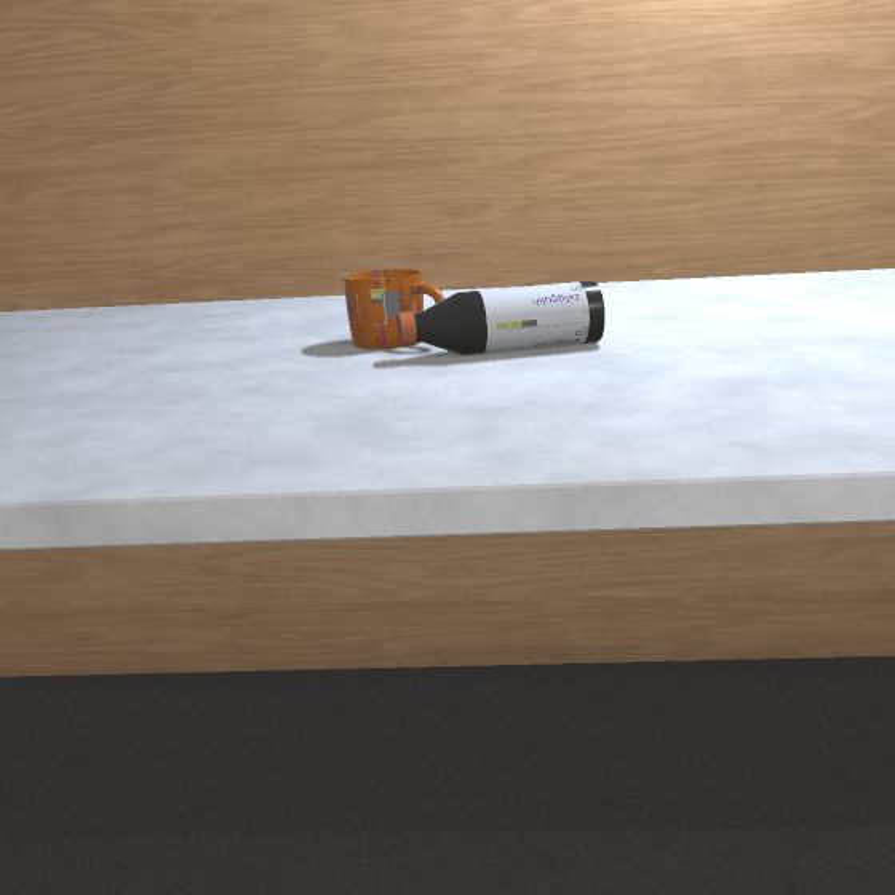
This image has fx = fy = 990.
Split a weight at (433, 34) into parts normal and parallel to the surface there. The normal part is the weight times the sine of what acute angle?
Approximately 0°
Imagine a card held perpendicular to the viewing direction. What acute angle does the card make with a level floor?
Approximately 73°
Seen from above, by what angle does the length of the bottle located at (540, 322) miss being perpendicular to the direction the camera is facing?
Approximately 12°
